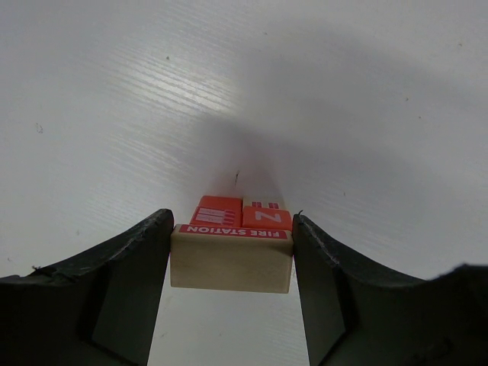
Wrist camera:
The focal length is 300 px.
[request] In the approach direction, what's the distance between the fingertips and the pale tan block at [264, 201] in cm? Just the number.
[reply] 4.8
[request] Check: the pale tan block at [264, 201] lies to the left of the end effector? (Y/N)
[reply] N
